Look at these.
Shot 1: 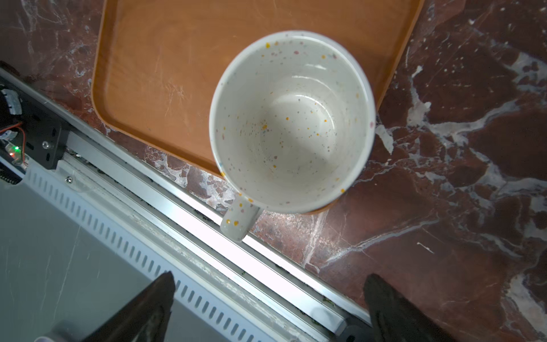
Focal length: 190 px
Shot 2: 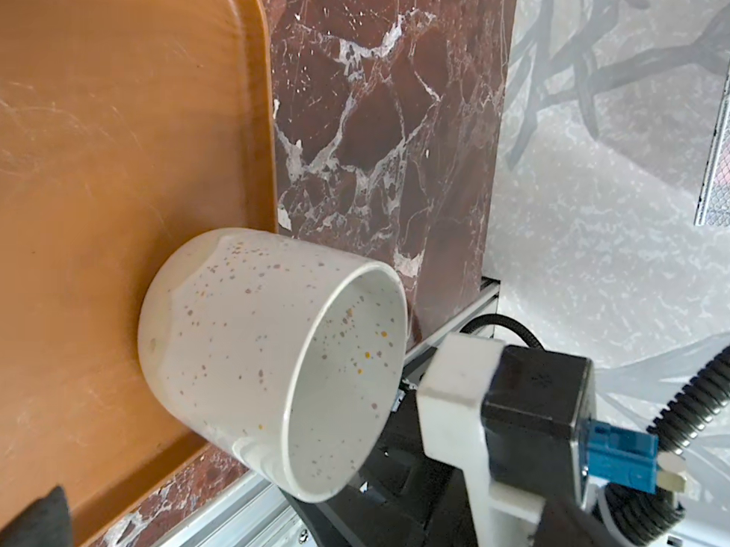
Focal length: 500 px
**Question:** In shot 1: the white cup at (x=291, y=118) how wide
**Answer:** About 8.8 cm

